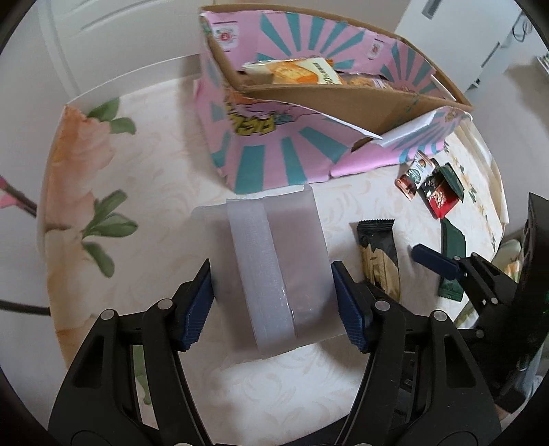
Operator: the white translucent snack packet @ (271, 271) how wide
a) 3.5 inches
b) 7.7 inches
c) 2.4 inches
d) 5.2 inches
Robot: c
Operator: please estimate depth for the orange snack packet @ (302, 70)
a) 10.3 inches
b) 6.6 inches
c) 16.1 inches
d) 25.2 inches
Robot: b
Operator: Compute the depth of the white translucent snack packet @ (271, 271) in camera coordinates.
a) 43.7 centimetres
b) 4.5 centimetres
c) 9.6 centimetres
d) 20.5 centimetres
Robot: c
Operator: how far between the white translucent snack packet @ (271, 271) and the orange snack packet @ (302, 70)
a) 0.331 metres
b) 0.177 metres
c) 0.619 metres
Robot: b
